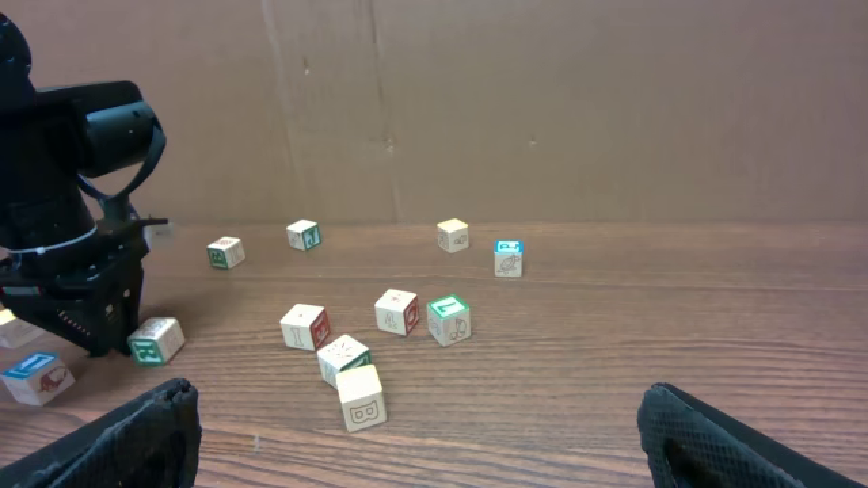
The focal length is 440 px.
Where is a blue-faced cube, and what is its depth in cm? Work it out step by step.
Pixel: (37, 378)
Opposite edges: (25, 359), (51, 399)
Size in the image = √((51 − 25)² + (399 − 359)²) = 48 px
Actual size ≈ 4.0 cm
Distance from the camera = focal length × actual size ÷ size in the image = 440 × 4.0 ÷ 48 = 36.7 cm
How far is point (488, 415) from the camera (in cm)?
31.8
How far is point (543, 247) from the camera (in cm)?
54.6
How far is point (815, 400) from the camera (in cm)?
30.7
